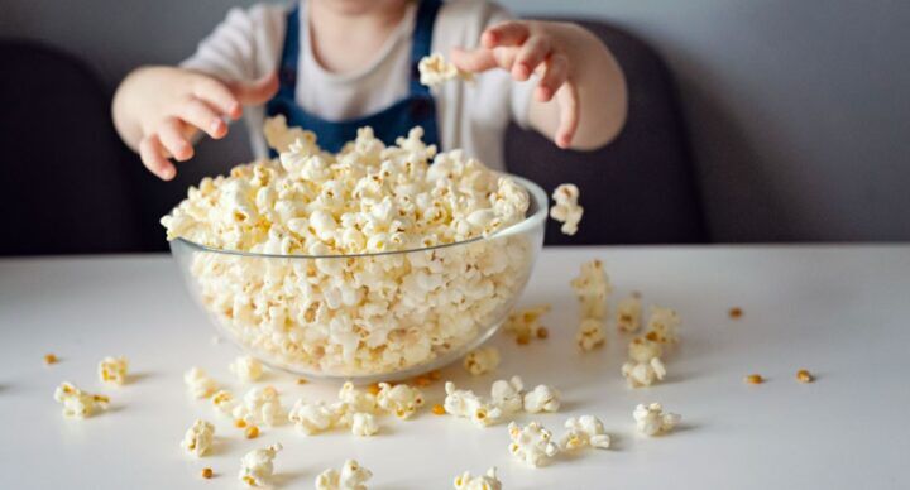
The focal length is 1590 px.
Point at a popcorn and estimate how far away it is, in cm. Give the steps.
Pixel: (78, 400)
Edges: (54, 394), (106, 407)
Size in the image = √((106 − 54)² + (407 − 394)²) = 54 px
True size ≈ 3.1 cm
Distance = focal length × true size ÷ size in the image = 1590 × 3.1 ÷ 54 = 91.3 cm
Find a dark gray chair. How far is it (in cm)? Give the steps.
Pixel: (627, 166)
Edges: (624, 34), (624, 241)
Size in the image = 241 − 34 = 207 px
True size ≈ 20.4 cm
Distance = focal length × true size ÷ size in the image = 1590 × 20.4 ÷ 207 = 156.7 cm
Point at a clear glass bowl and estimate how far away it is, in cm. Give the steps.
Pixel: (365, 299)
Edges: (209, 315), (525, 284)
Size in the image = √((525 − 209)² + (315 − 284)²) = 318 px
True size ≈ 17.9 cm
Distance = focal length × true size ÷ size in the image = 1590 × 17.9 ÷ 318 = 89.5 cm
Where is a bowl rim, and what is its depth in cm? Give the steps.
Pixel: (492, 236)
Edges: (173, 244), (549, 210)
Size in the image = √((549 − 173)² + (244 − 210)²) = 378 px
True size ≈ 22.0 cm
Distance = focal length × true size ÷ size in the image = 1590 × 22.0 ÷ 378 = 92.5 cm
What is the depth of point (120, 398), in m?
0.949
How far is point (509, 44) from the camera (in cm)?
97.8
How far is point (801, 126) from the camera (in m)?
1.572
